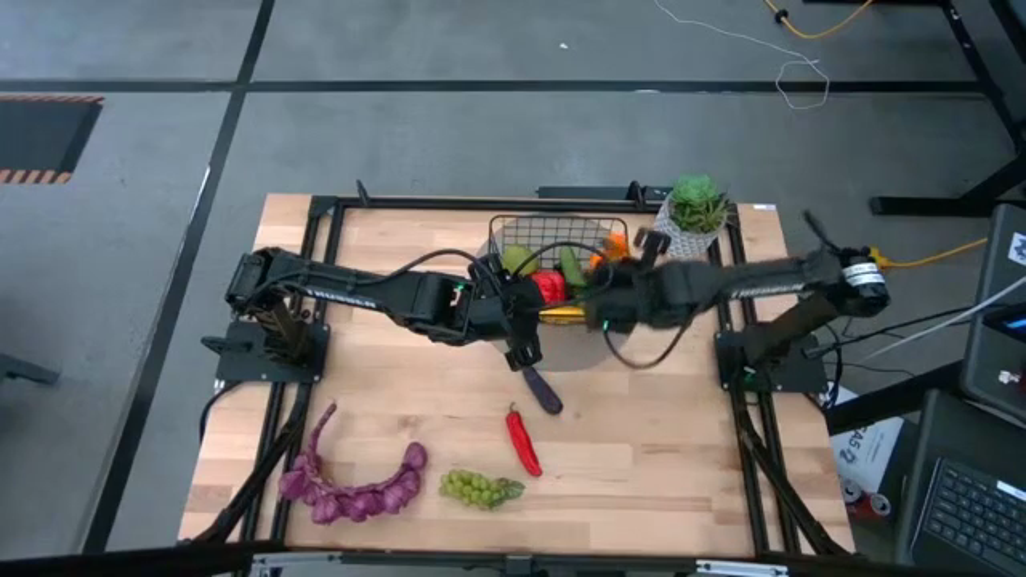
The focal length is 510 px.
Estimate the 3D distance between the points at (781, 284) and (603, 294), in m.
0.225
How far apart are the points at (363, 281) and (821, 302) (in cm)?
65.1
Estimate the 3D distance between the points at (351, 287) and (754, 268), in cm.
51.6
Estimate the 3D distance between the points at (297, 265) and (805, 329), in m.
0.758
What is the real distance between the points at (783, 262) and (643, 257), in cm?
21.6
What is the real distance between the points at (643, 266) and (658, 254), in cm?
3.1
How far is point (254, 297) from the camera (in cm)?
64.8
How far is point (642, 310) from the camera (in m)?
0.702
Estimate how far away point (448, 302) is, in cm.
64.9
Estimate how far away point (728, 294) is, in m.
0.663
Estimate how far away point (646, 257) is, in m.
0.819
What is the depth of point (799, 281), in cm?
64.5
